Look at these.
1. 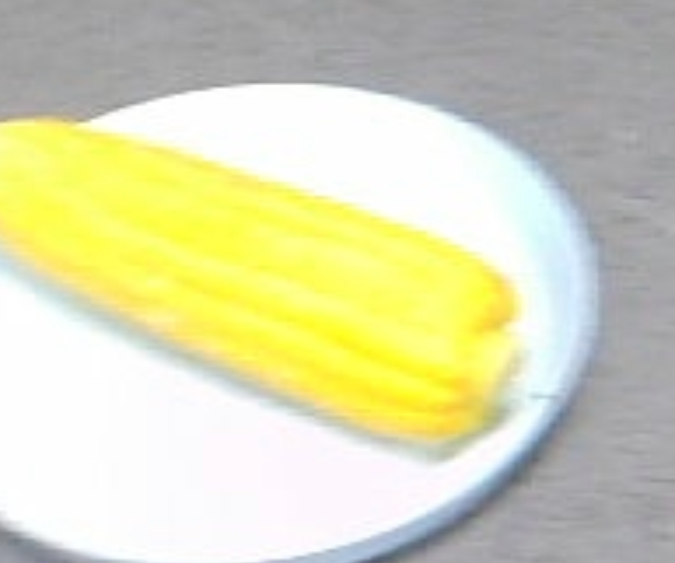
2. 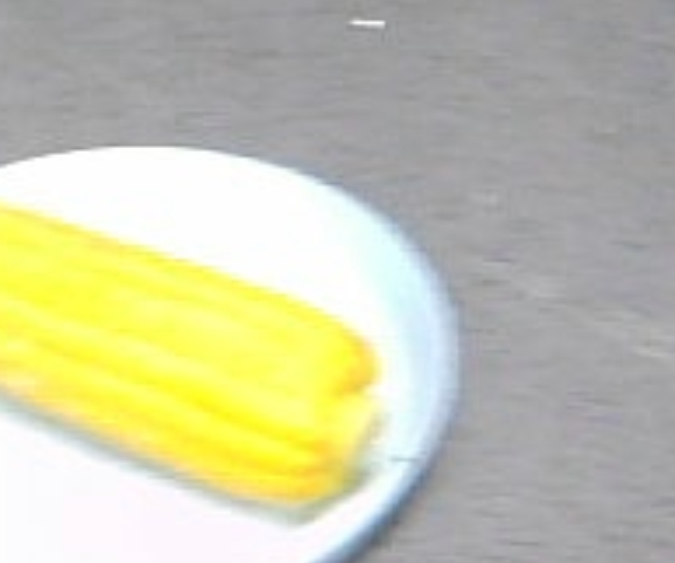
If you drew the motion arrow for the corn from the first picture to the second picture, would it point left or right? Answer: Left.
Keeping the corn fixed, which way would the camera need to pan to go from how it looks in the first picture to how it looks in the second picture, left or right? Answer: Right.
